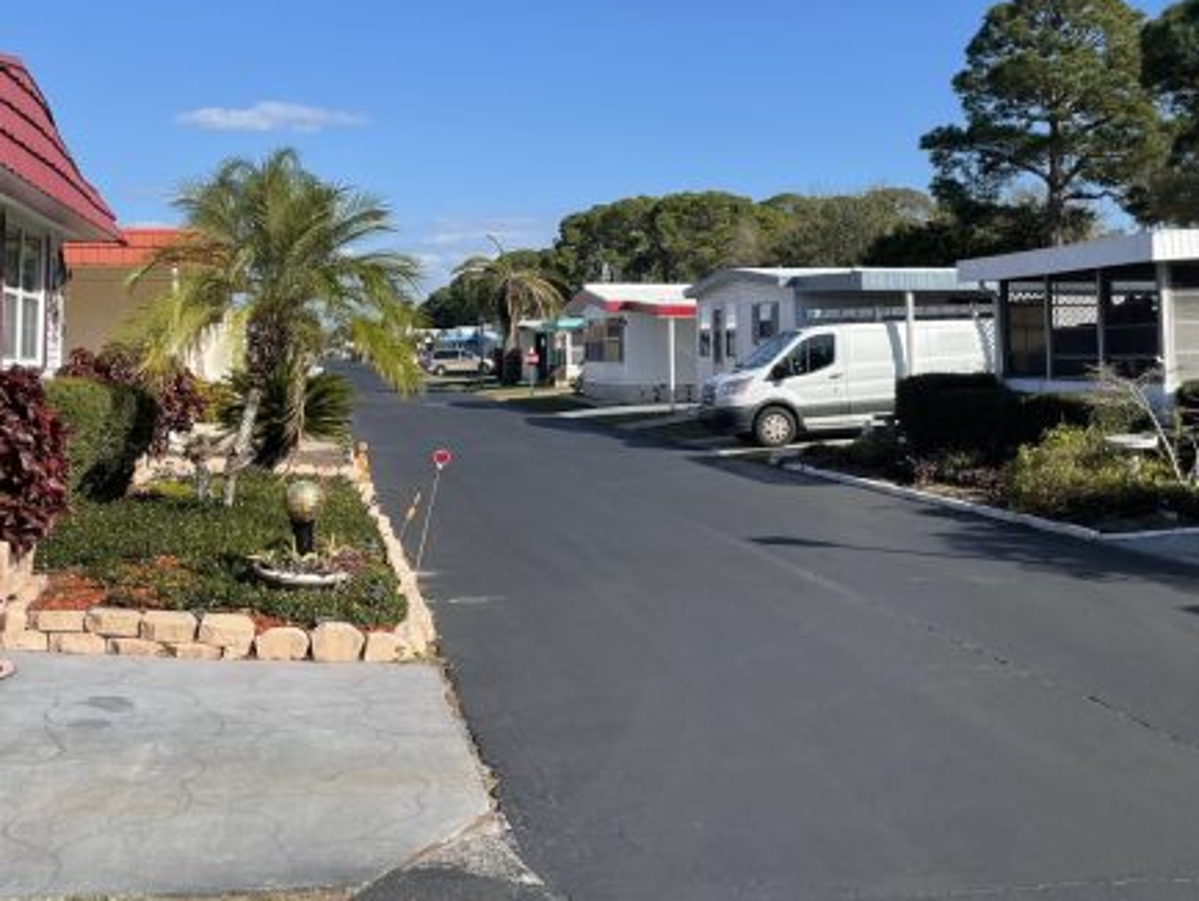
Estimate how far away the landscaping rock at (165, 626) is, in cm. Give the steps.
Edge pixels: (140, 626), (196, 629)
Physical size ≈ 32.3 cm
Apparent size = √((196 - 140)² + (629 - 626)²) = 56 px
Focal length ≈ 1450 px
Distance = focal length · physical size / apparent size = 1450 · 32.3 / 56 = 836.3 cm
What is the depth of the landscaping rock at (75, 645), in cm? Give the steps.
Edge pixels: (50, 642), (108, 644)
Physical size ≈ 32.8 cm
Apparent size = √((108 - 50)² + (644 - 642)²) = 58 px
Distance = focal length · physical size / apparent size = 1450 · 32.8 / 58 = 820.0 cm
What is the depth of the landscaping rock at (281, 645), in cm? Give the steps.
Edge pixels: (254, 643), (309, 643)
Physical size ≈ 32.2 cm
Apparent size = 309 - 254 = 55 px
Distance = focal length · physical size / apparent size = 1450 · 32.2 / 55 = 848.9 cm
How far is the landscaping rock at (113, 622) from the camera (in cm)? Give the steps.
Edge pixels: (85, 620), (138, 624)
Physical size ≈ 30.9 cm
Apparent size = √((138 - 85)² + (624 - 620)²) = 53 px
Distance = focal length · physical size / apparent size = 1450 · 30.9 / 53 = 845.4 cm
